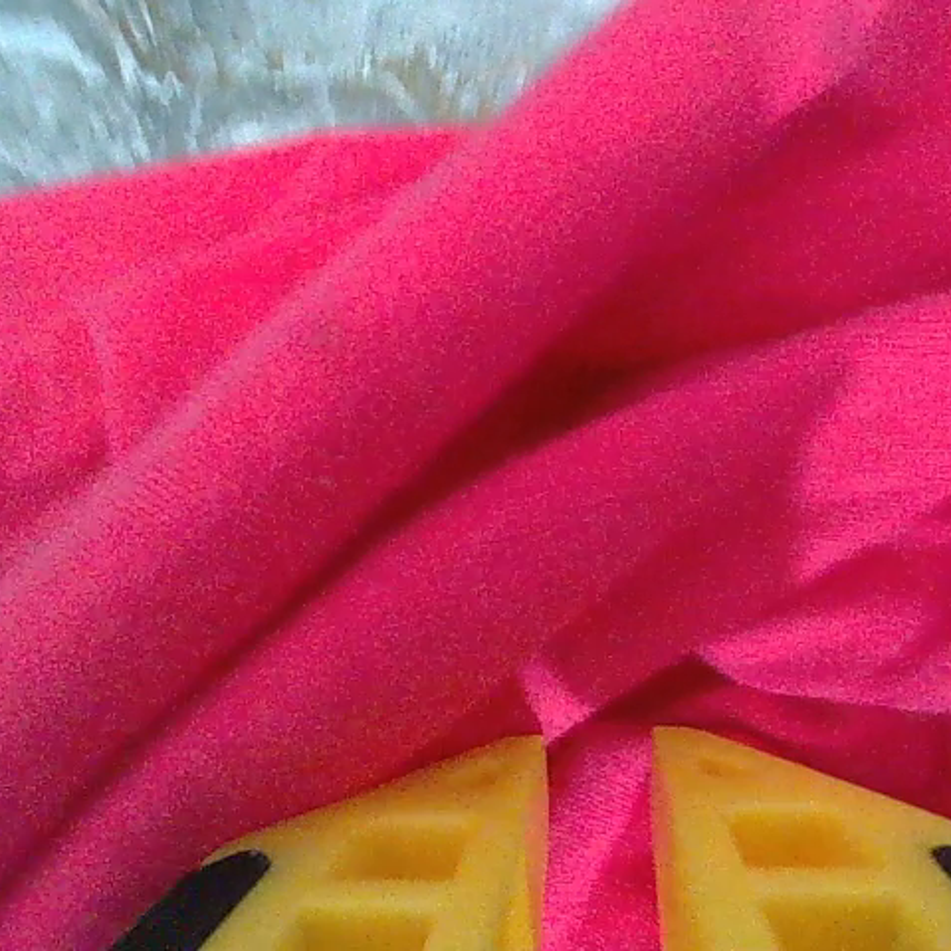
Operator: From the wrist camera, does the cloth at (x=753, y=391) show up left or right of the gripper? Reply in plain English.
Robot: In the photo, the cloth at (x=753, y=391) is found to the right of the gripper.
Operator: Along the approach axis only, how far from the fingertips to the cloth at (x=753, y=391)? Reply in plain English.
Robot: Along the gripper's pointing direction, the cloth at (x=753, y=391) lies ahead of the fingertips by 1 centimeter.
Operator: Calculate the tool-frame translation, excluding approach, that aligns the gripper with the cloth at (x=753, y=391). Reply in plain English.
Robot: To center the cloth at (x=753, y=391) on the tool axis, the gripper moves 17 mm right and 44 mm up.
